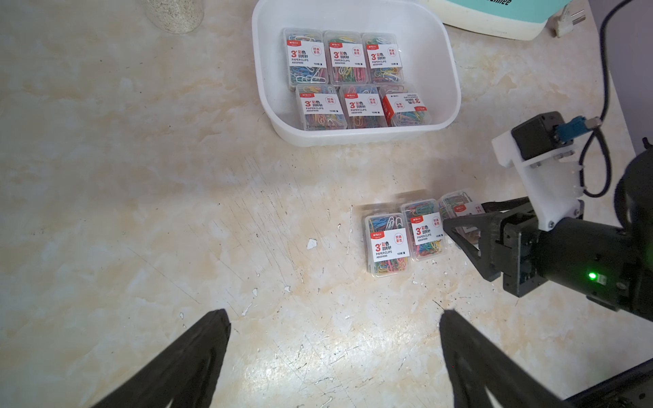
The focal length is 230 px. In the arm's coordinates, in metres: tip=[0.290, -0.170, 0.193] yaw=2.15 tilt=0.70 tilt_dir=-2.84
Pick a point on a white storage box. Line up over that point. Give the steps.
White storage box: at (404, 19)
Spot straight below the gripper: (293, 275)
Gap right in the image ≈ 0.133 m
Gap up in the image ≈ 0.309 m
Image right, in the arm's axes = (cos(yaw), sin(yaw)) = (cos(2.15), sin(2.15)) = (-0.547, 0.837)
Image up, in the arm's axes = (-sin(yaw), cos(yaw)) = (-0.837, -0.547)
Move = gap right * image right + gap up * image up = 0.133 * (-0.547, 0.837) + 0.309 * (-0.837, -0.547) = (-0.331, -0.058) m
Target = tip + move = (0.290, -0.170) + (-0.331, -0.058) = (-0.041, -0.228) m
Distance to move = sqrt((-0.331)^2 + (-0.058)^2) = 0.336 m
Lined up already (within 0.02 m)? 0.336 >= 0.02, so no
